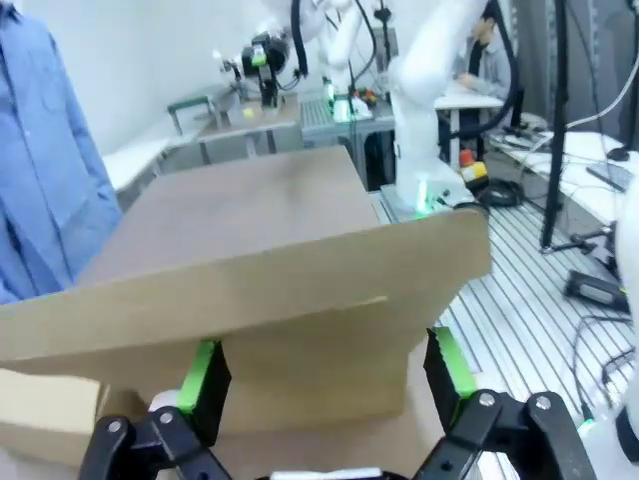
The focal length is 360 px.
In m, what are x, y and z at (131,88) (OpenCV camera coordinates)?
(-1.729, -1.441, 2.812)

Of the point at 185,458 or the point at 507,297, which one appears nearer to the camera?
the point at 185,458

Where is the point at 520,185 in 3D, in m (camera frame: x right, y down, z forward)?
(0.592, -0.176, 0.944)

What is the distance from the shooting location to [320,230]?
62.3 centimetres

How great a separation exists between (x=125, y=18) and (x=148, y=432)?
12.267ft

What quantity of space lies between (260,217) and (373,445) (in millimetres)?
492

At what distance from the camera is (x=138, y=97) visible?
294.5 cm

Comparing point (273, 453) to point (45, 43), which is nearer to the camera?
point (273, 453)

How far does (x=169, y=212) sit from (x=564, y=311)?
850mm

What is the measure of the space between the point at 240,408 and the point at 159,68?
148.14 inches

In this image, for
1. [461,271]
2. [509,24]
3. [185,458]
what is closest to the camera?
[185,458]

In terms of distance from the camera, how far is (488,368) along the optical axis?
0.504 meters

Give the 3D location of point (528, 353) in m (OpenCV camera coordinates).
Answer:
(0.344, 0.177, 0.510)

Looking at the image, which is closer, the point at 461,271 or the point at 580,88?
the point at 461,271

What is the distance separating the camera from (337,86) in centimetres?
194.7

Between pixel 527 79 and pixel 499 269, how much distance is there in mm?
3615

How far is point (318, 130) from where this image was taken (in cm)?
190.0

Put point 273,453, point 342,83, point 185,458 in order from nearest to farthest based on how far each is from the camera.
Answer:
point 185,458, point 273,453, point 342,83

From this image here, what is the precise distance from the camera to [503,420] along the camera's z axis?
84 mm

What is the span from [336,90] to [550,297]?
67.23 inches

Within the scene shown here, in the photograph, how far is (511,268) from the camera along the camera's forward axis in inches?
27.20

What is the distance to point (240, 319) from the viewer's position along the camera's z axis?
121 mm

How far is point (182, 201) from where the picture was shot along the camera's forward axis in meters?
0.812
